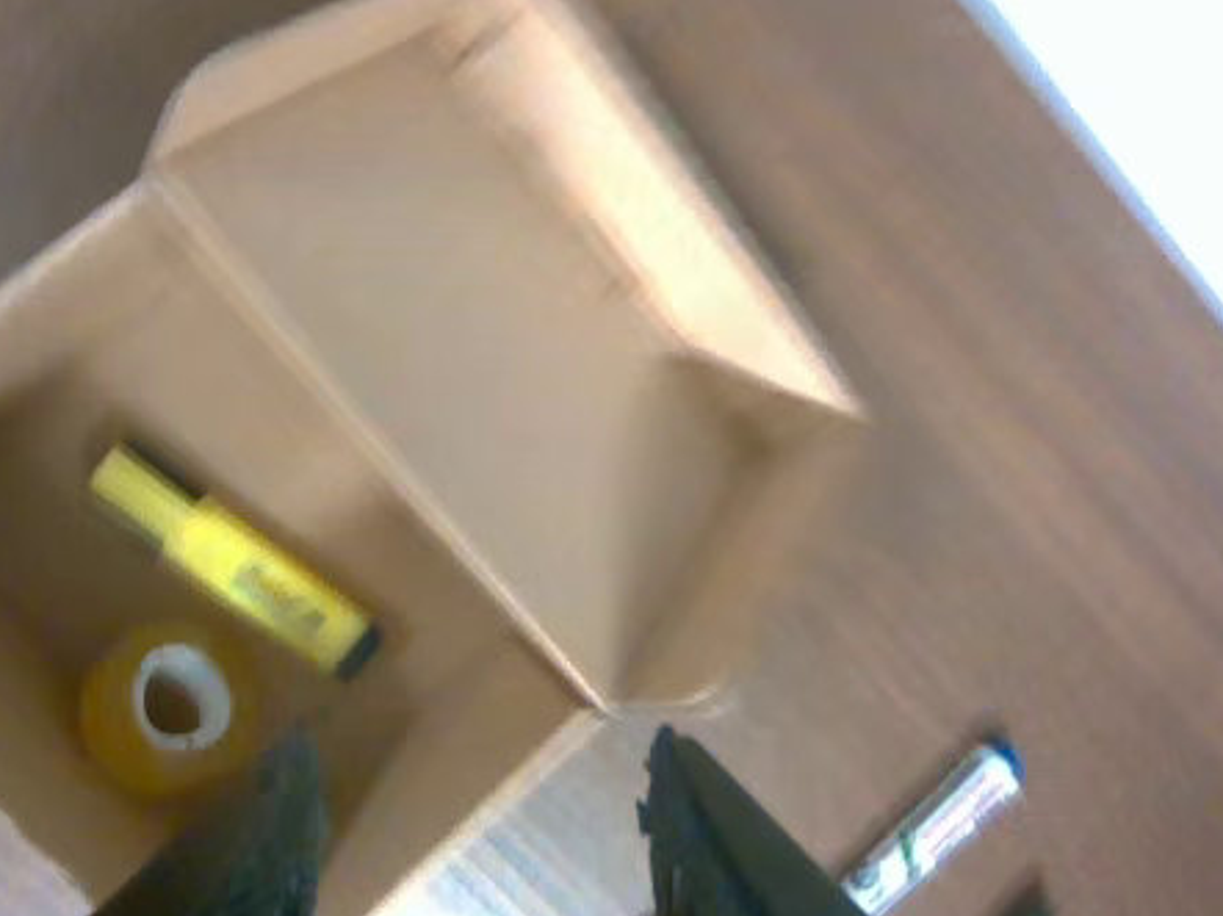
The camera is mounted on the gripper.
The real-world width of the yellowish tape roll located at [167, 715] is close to 5.5 cm.
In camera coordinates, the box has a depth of 26.8 cm.
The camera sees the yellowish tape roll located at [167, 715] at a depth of 30.7 cm.
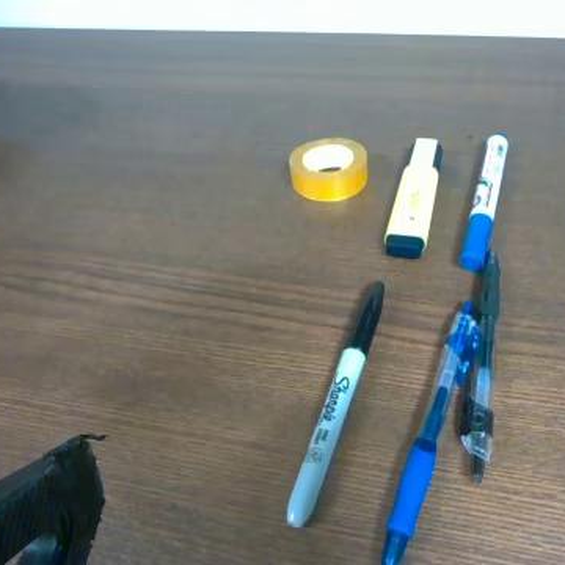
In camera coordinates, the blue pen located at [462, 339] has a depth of 26.3 cm.
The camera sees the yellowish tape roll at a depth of 37.6 cm.
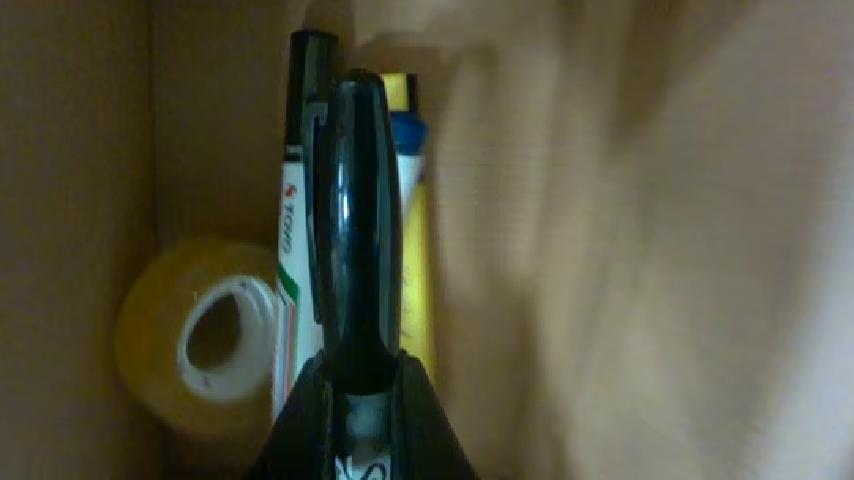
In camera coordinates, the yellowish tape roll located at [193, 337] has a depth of 14.8 cm.
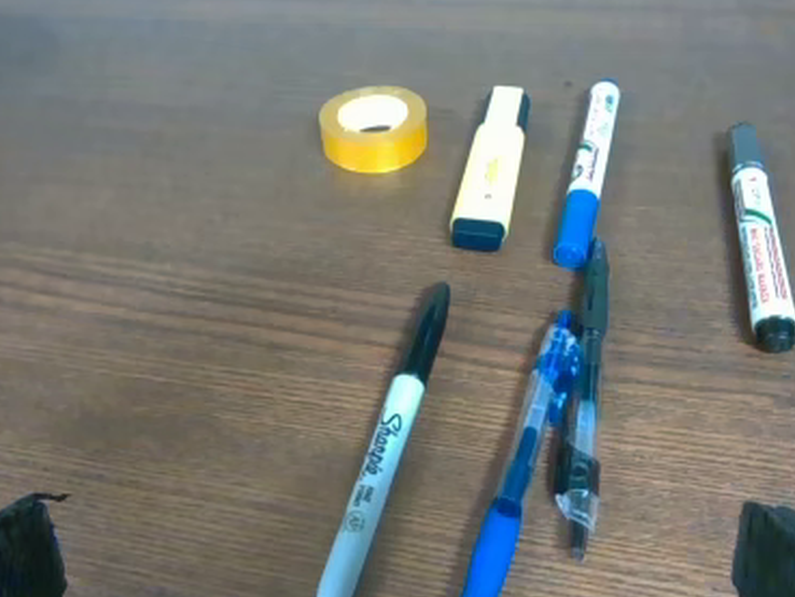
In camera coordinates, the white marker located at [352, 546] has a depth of 21.9 cm.
